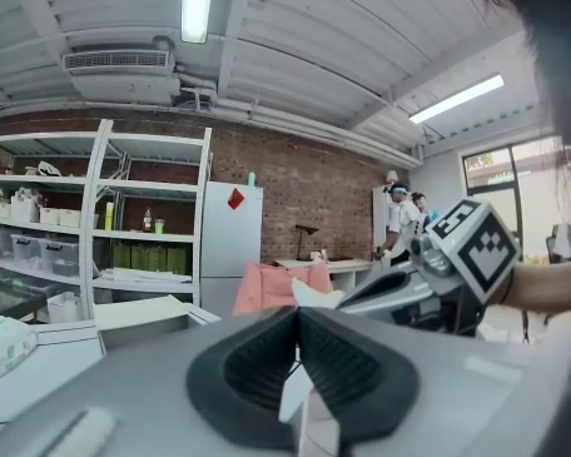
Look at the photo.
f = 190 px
[request] I need to know if pixel 318,214 is closer than 4 meters to the camera. (Y/N)
[reply] Y.
[request] I need to know if pixel 145,123 is closer than 0.83 meters to the camera. (Y/N)
[reply] N.
[request] I need to know if pixel 239,172 is closer than 0.96 meters to the camera. (Y/N)
[reply] N.
[request] I need to know if pixel 380,48 is closer than 0.5 meters to the camera. (Y/N)
[reply] N.
